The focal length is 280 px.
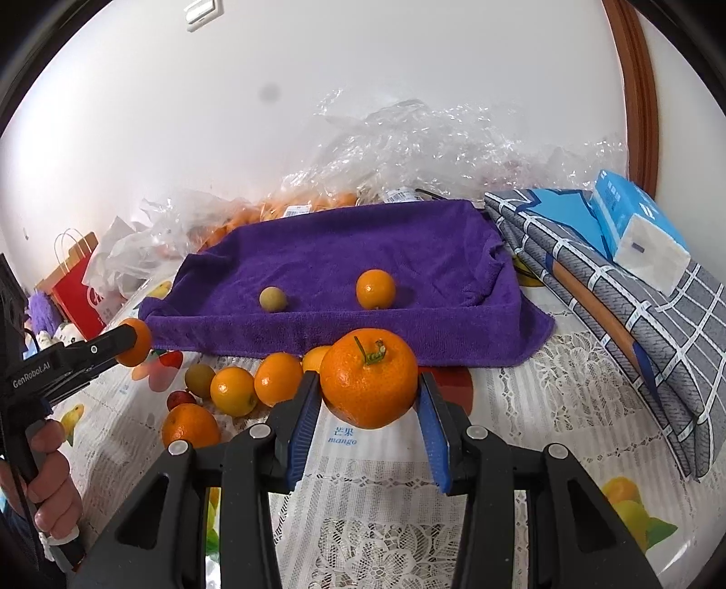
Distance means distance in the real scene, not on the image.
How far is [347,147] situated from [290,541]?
0.488m

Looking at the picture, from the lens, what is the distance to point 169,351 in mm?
234

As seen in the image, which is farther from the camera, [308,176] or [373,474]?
[308,176]

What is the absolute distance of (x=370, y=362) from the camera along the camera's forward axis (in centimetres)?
10.4

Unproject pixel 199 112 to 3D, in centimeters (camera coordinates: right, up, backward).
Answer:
(-34.2, 39.7, -38.1)

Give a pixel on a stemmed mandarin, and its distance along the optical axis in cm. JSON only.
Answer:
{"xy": [369, 378], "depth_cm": 10.1}

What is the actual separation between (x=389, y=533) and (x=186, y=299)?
0.296 meters

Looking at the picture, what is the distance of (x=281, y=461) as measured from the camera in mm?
68

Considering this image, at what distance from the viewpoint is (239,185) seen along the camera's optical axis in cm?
47.8

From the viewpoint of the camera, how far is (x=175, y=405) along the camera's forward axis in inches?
6.19

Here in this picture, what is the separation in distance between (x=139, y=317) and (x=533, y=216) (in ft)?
1.339

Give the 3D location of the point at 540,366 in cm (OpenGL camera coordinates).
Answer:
(11.3, -3.9, -15.6)

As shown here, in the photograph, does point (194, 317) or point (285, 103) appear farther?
point (285, 103)

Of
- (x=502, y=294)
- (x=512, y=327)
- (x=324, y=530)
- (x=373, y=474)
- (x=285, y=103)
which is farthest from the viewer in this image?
(x=285, y=103)

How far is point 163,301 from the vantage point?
9.24 inches

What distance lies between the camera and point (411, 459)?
0.131 metres

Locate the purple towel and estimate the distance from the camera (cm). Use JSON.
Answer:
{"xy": [345, 254], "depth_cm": 30.8}

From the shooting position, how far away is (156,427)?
0.162m

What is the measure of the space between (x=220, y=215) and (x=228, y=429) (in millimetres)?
380
